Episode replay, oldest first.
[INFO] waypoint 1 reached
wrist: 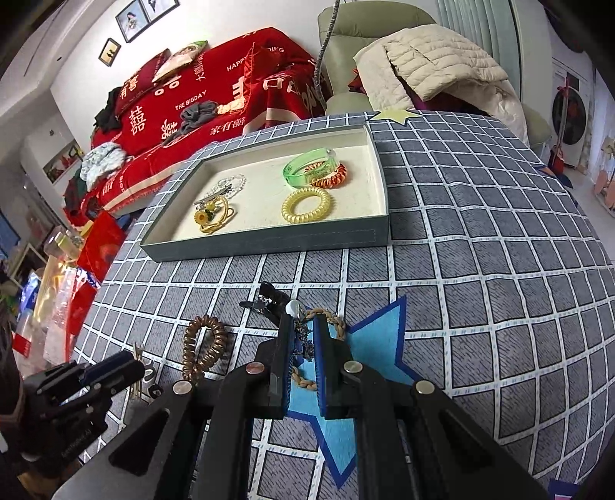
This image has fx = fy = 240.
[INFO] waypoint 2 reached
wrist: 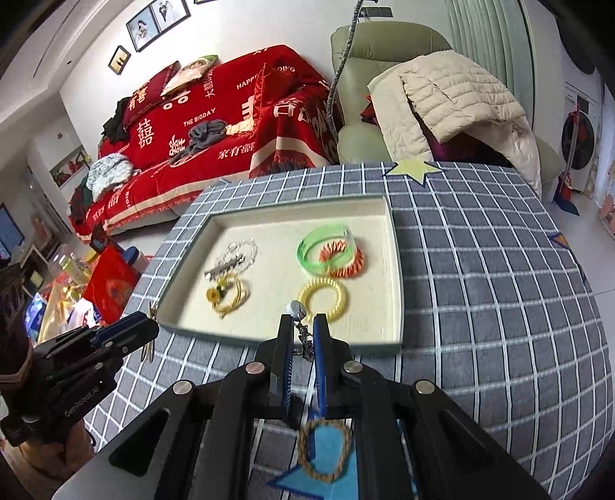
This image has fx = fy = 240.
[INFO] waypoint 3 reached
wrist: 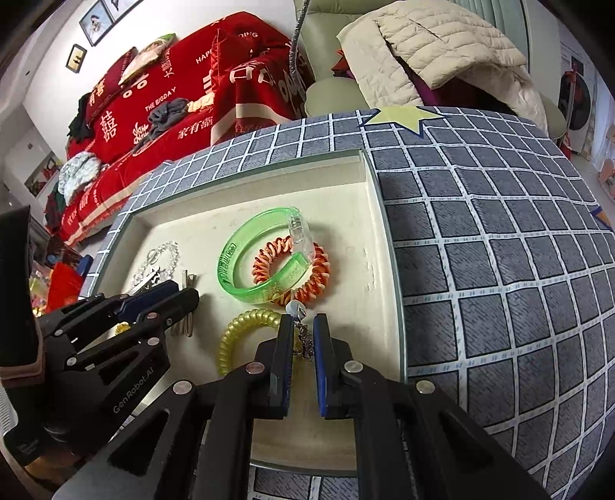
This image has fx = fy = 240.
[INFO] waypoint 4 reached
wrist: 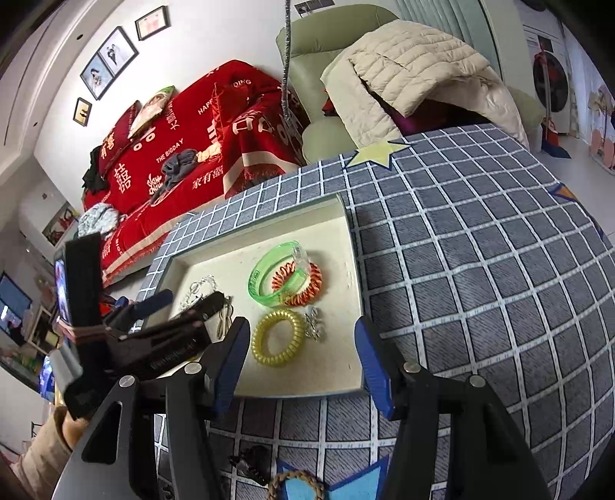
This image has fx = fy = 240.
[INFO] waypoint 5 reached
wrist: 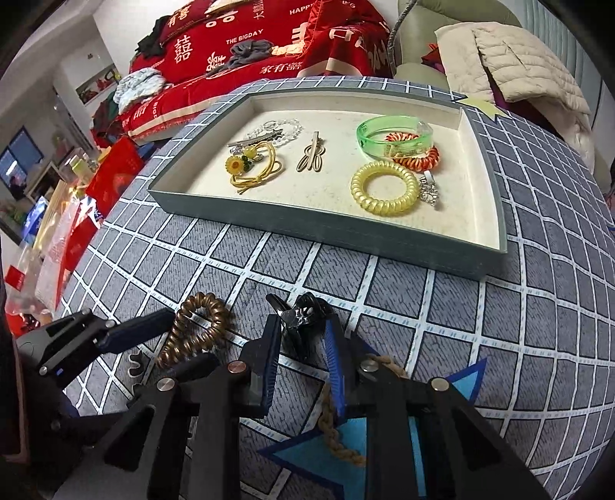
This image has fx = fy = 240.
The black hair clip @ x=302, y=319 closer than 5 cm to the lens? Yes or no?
no
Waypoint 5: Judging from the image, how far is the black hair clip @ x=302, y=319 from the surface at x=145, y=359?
about 12.8 cm
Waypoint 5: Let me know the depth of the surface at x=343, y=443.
about 9.6 cm
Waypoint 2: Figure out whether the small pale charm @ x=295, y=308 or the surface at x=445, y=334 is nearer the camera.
the small pale charm @ x=295, y=308
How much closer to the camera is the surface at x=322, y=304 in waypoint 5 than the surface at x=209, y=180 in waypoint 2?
97.9 cm
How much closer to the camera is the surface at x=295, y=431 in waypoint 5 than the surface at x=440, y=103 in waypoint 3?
25.6 cm
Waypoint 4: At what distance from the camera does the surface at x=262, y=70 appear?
about 117.8 cm
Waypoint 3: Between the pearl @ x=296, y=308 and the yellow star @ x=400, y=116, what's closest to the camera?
the pearl
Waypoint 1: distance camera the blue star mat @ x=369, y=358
about 14.6 cm
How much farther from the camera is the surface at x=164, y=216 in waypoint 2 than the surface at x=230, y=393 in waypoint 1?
133.7 cm
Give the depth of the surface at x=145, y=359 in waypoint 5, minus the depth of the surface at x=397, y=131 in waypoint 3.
-9.4 cm
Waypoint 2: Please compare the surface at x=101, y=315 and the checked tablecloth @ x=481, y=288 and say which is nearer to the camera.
the checked tablecloth @ x=481, y=288
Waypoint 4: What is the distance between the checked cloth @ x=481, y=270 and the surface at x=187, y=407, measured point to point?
about 22.8 cm
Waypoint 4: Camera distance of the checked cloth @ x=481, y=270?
about 16.7 cm
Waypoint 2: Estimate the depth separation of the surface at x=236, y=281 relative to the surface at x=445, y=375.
about 12.0 cm
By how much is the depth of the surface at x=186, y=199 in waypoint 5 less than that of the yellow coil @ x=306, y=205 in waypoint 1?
8.6 cm
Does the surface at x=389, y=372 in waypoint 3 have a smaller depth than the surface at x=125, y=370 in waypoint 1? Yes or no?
yes
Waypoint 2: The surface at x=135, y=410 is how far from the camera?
about 20.6 cm
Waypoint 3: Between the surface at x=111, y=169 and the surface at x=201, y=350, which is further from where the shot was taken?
the surface at x=111, y=169
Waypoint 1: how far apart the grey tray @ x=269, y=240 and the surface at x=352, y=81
about 98.9 cm
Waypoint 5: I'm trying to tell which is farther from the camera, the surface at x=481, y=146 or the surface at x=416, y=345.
the surface at x=481, y=146
